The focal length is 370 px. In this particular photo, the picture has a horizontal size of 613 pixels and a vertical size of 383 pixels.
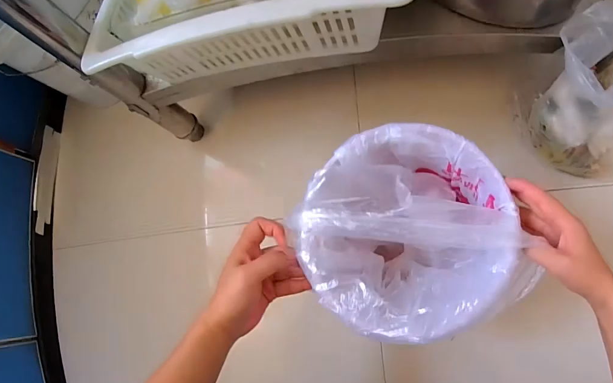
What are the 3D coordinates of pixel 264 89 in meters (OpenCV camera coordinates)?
(-0.079, -0.180, 0.642)

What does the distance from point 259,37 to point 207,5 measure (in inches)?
2.75

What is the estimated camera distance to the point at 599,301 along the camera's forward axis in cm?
25.2

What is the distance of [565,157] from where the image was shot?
43.7 cm

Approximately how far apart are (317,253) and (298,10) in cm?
21.7

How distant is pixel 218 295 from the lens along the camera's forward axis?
33.9 centimetres

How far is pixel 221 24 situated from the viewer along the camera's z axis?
301 mm

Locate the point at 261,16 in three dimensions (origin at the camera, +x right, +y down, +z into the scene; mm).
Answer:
(-44, -149, 291)

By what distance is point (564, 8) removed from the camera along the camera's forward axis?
34.0 cm

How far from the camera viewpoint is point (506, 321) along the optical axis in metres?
0.48

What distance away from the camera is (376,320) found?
1.051ft

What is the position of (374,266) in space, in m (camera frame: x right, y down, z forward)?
(0.069, 0.077, 0.374)

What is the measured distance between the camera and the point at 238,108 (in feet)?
2.19

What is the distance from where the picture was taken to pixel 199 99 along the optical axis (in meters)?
0.65

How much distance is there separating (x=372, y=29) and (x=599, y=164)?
392 mm
